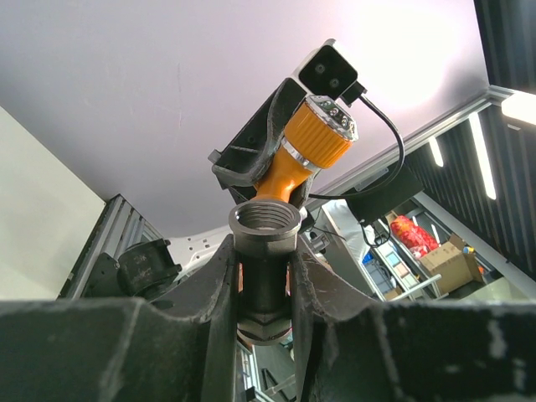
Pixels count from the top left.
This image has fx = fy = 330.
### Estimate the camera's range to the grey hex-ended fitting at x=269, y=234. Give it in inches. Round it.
4

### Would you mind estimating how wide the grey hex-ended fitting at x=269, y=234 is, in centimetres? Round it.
2

